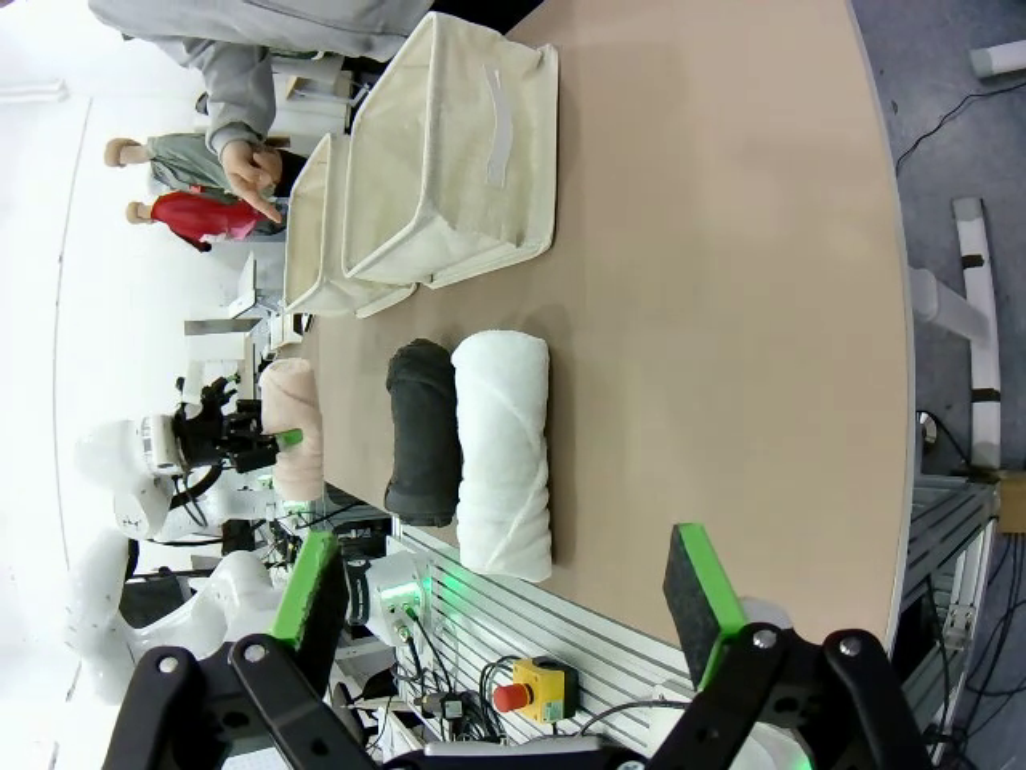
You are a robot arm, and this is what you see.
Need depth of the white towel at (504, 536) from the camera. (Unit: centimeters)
46.6 cm
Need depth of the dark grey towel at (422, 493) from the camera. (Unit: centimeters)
62.7 cm
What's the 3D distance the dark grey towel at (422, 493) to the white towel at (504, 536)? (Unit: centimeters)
18.6 cm
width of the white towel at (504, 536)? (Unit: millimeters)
69 mm
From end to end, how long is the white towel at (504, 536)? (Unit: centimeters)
20.7 cm
